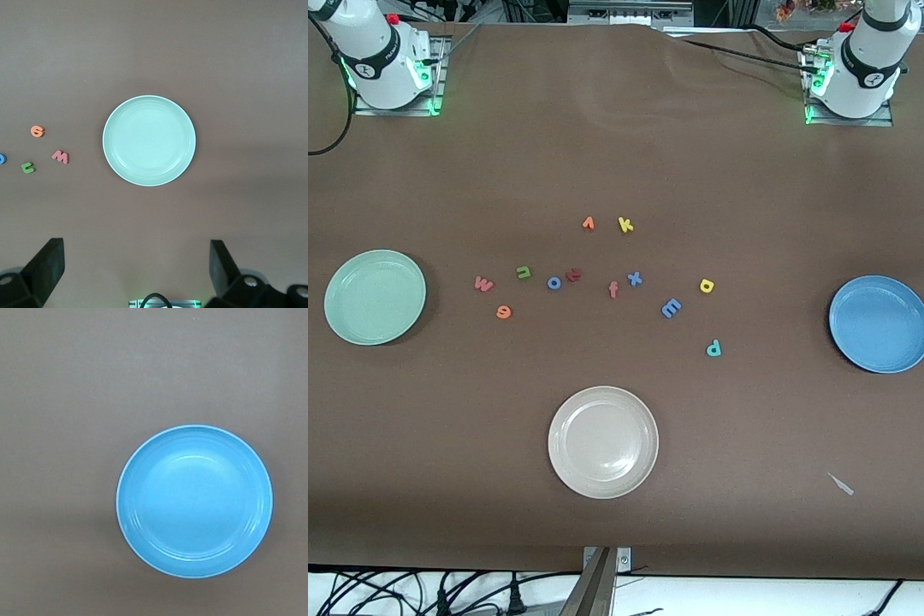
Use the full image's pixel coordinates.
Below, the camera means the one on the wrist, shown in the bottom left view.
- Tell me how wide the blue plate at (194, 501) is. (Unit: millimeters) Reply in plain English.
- The true width of the blue plate at (194, 501) is 199 millimetres.
